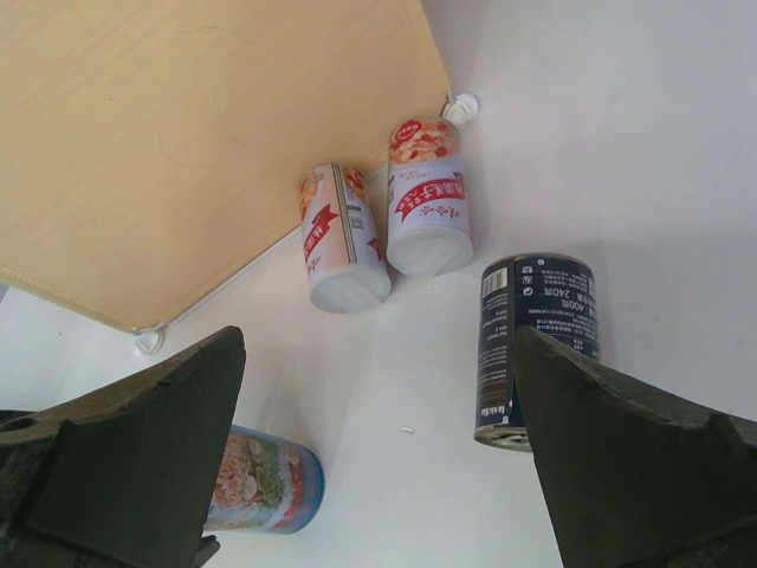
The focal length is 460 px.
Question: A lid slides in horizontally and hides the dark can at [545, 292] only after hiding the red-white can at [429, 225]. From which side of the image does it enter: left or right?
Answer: left

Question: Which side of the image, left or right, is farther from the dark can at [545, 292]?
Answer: left

